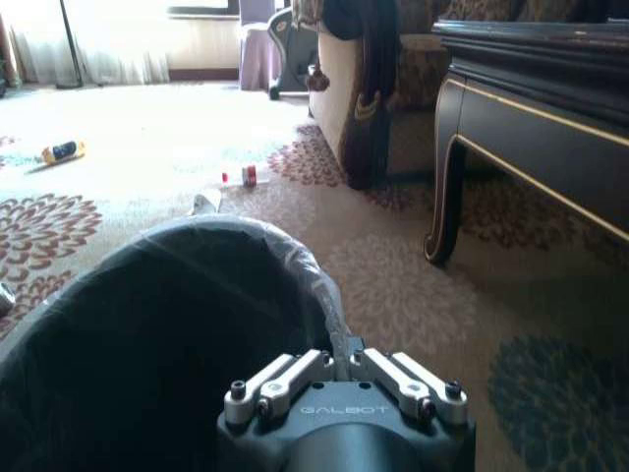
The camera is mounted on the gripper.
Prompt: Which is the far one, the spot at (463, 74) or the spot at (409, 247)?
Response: Of the spot at (463, 74) and the spot at (409, 247), the one with the larger depth is the spot at (409, 247).

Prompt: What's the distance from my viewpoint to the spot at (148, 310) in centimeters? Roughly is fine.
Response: The depth of the spot at (148, 310) is 23 cm.

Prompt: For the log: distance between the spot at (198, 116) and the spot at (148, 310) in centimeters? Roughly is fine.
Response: Measured in 3D, the distance from the spot at (198, 116) to the spot at (148, 310) is 231 cm.

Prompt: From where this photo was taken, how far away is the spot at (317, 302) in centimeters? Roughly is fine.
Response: From the lens, the spot at (317, 302) is about 19 cm away.

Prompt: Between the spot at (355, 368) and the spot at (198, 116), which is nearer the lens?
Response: Comparing the spot at (198, 116) with the spot at (355, 368), the nearer to the camera is the spot at (355, 368).

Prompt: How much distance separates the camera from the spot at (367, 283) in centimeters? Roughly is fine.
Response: The distance between the lens and the spot at (367, 283) is 91 cm.

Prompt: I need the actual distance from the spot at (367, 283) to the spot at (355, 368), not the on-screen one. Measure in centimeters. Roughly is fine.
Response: Measured in 3D, the distance from the spot at (367, 283) to the spot at (355, 368) is 75 cm.

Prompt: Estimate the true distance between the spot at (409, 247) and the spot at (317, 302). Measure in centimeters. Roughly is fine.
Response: The spot at (409, 247) and the spot at (317, 302) are 91 cm apart.

